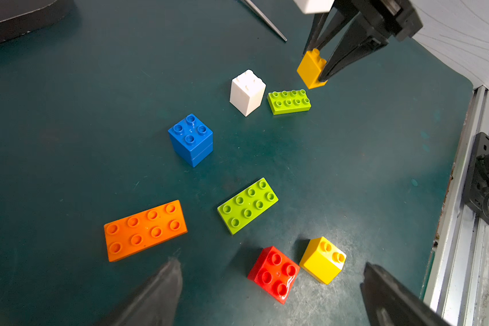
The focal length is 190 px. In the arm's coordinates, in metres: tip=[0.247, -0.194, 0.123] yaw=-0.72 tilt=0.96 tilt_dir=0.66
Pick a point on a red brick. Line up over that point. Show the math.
Red brick: at (273, 273)
Spot straight below the gripper: (243, 273)
Offset right in the picture: about 0.021 m
Offset up in the picture: about 0.000 m
Picture right, in the arm's axes = (cos(yaw), sin(yaw)) = (cos(-0.72), sin(-0.72)) = (0.752, -0.659)
Picture up, in the arm's axes = (-sin(yaw), cos(yaw)) = (0.659, 0.752)
Move = offset right * picture right + offset up * picture up = 0.021 * (0.752, -0.659) + 0.000 * (0.659, 0.752) = (0.016, -0.014) m
Goal = tip + move = (0.247, -0.194) + (0.016, -0.014) = (0.263, -0.208) m
Distance to move = sqrt(0.016^2 + (-0.014)^2) = 0.021 m
Lined up to begin with (within 0.02 m)? 0.021 >= 0.02, so no
